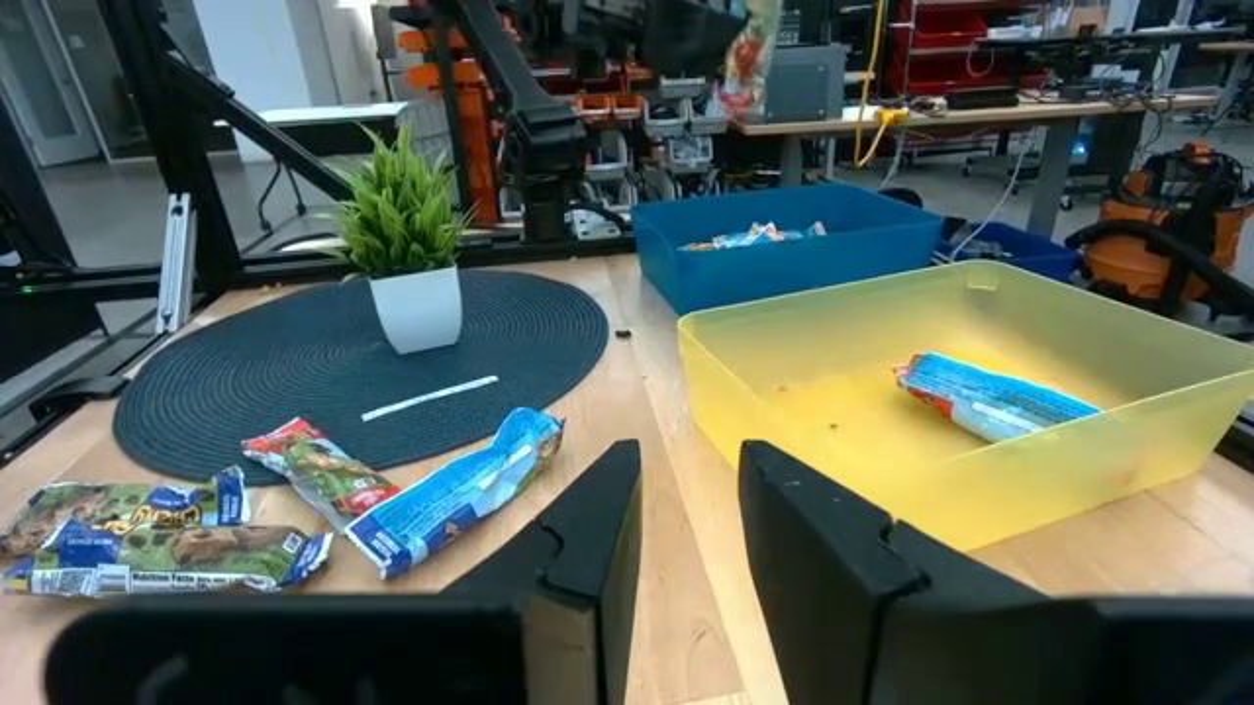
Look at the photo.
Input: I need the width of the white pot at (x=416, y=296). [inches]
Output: 2.5 inches
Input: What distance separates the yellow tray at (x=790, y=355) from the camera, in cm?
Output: 42.9 centimetres
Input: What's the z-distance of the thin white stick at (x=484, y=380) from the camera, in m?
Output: 0.461 metres
